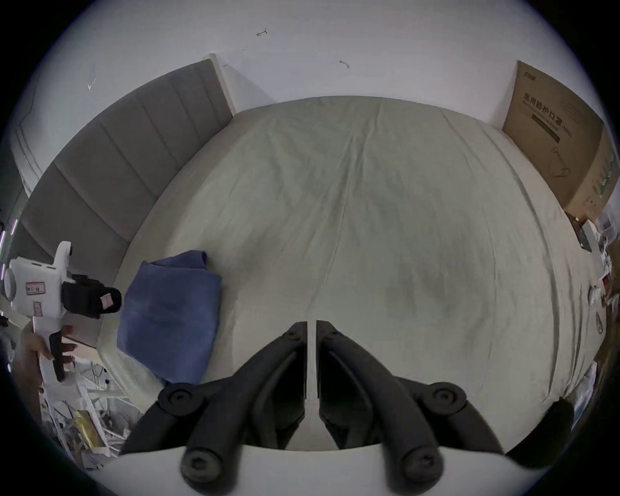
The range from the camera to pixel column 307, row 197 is 30.6 centimeters.
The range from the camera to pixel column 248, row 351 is 19.3 centimeters.
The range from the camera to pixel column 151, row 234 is 34.1 centimeters.
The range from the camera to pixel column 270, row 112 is 62.3 centimeters.
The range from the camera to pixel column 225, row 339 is 20.3 centimeters.
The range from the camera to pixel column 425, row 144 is 36.0 centimeters.
